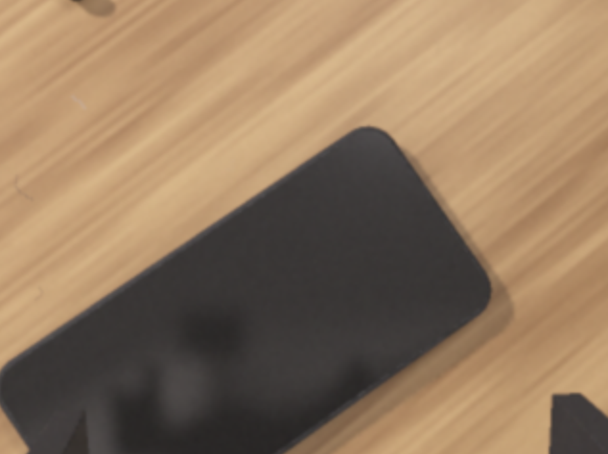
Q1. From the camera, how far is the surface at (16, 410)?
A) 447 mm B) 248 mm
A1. B)

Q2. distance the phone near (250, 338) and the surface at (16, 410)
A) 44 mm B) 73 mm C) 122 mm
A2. B)

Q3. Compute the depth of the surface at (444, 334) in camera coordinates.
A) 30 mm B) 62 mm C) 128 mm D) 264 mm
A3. D)

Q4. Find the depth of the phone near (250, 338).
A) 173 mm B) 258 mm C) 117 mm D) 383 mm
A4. B)

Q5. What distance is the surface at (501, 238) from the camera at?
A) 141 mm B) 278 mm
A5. B)

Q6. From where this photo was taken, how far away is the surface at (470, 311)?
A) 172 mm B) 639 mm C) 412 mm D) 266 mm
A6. D)

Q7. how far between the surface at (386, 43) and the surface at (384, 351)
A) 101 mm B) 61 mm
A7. A)

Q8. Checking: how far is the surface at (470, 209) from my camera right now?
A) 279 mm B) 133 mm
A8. A)

